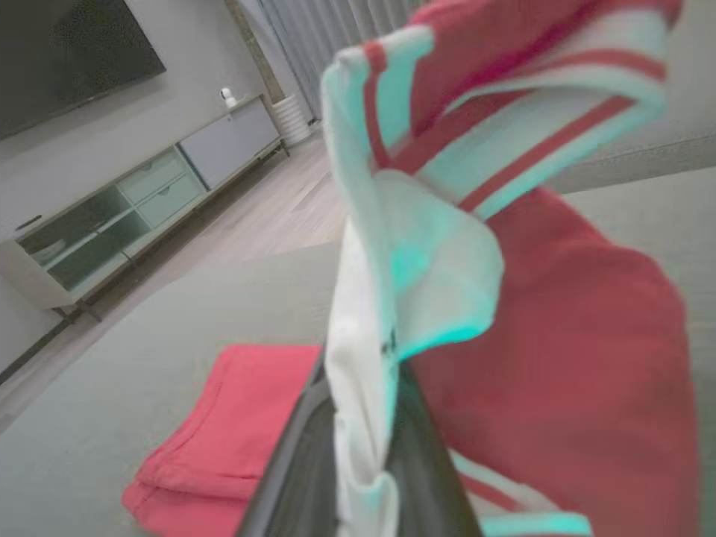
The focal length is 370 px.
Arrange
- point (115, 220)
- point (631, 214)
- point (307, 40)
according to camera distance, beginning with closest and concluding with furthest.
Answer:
point (631, 214)
point (115, 220)
point (307, 40)

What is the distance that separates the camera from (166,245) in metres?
2.102

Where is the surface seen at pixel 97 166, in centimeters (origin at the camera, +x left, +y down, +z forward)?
(142.0, -55.4, 202.9)

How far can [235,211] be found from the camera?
2.294 m

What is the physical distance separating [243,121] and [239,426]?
9.079ft

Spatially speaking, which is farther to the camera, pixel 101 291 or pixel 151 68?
pixel 151 68

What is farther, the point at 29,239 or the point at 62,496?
the point at 29,239

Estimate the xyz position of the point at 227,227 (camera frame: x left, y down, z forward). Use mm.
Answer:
(733, -225, 2087)

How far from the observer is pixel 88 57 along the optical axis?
79.63 inches

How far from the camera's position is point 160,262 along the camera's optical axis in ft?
6.848

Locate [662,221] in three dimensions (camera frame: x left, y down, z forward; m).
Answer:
(-0.189, -0.030, 0.226)

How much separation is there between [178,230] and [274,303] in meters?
2.072

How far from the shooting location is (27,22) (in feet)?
5.861

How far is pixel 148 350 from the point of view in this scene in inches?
15.23

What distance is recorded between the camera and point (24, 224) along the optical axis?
67.74 inches

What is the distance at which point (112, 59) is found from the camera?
84.10 inches

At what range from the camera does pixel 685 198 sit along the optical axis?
23.7 cm

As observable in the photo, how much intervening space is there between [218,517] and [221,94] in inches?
121.83

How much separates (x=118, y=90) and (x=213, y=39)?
40.42 inches

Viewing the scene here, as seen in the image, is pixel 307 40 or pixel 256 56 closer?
pixel 256 56

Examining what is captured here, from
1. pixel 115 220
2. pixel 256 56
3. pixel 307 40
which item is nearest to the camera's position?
pixel 115 220

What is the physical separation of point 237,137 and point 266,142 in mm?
301

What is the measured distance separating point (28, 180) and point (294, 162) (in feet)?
5.036
